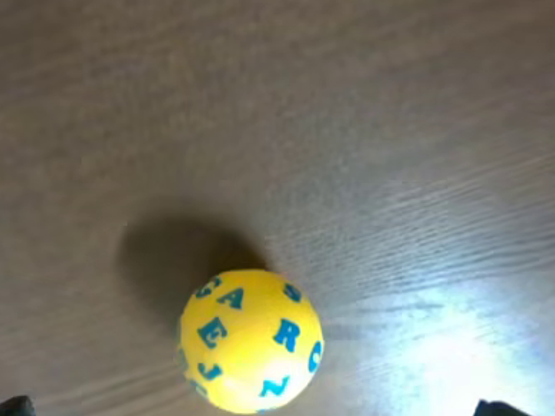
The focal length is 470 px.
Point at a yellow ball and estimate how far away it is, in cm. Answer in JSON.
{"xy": [251, 328], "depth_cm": 18.8}
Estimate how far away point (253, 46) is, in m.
0.211
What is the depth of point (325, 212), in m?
0.238
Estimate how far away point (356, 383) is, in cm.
27.2
